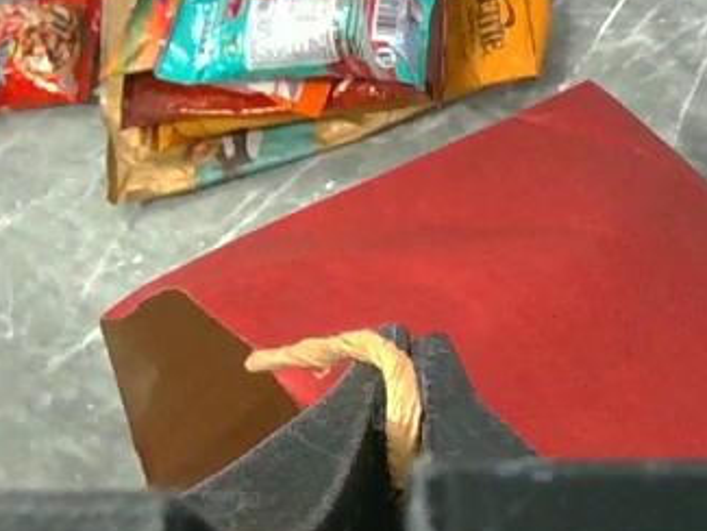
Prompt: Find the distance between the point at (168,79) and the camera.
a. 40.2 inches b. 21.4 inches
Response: b

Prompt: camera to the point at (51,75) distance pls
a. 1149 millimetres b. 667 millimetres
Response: b

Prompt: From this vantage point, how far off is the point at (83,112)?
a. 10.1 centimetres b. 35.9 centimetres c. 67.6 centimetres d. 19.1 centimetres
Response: c

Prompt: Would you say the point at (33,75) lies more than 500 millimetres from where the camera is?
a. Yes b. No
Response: a

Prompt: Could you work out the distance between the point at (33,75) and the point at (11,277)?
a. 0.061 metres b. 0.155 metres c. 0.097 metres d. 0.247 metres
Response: b

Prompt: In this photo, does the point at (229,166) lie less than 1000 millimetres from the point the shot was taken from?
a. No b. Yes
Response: b

